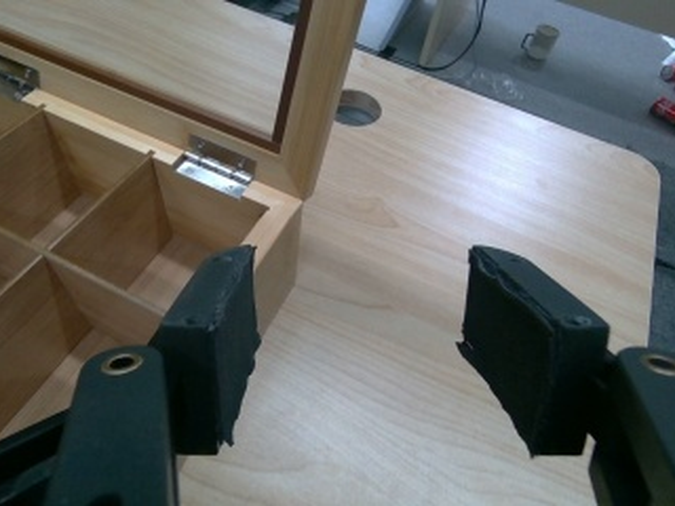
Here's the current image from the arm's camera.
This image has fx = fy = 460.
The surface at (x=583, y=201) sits 0.354 m from the camera.
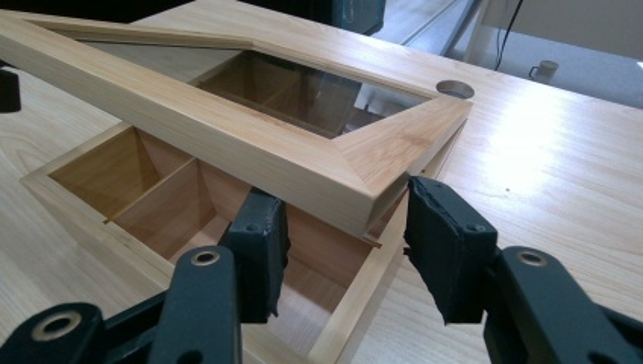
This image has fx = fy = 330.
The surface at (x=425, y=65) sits 0.484 m from the camera.
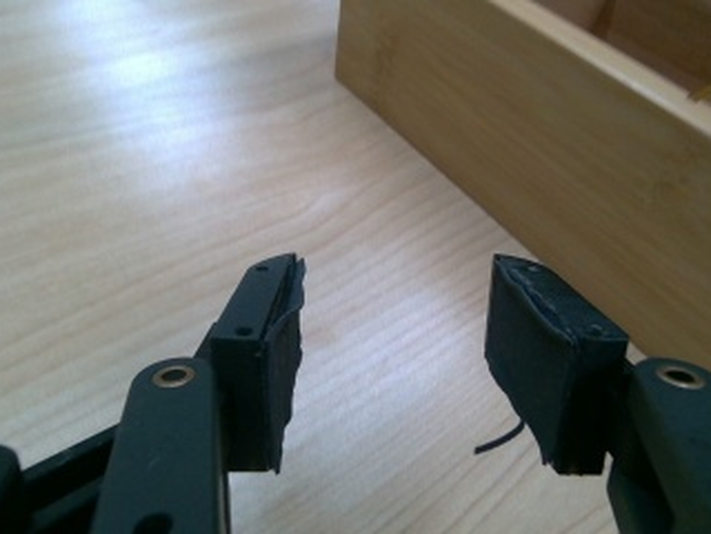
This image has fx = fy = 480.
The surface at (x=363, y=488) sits 0.133 m from the camera.
